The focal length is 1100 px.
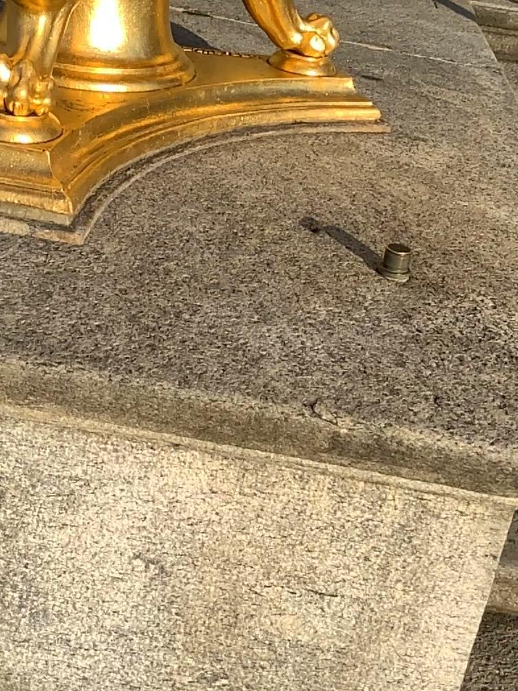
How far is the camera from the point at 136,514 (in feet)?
3.94

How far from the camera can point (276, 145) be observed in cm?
155

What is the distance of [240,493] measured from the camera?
1.18 m

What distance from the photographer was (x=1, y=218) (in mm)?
1204

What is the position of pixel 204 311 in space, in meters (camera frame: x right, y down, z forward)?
(-0.06, -0.03, 1.10)

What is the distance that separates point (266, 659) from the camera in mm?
1277

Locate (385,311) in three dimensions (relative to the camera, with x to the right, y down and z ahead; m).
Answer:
(0.13, -0.04, 1.16)

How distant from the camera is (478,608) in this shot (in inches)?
48.2

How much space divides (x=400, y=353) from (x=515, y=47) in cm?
216

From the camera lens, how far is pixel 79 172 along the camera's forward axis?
4.13ft

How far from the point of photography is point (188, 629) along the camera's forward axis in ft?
4.15

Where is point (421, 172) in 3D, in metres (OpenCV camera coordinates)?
(0.23, -0.25, 1.57)

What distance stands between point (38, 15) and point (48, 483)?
20.5 inches

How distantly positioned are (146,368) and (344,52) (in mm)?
1302

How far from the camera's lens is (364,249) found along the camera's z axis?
128cm
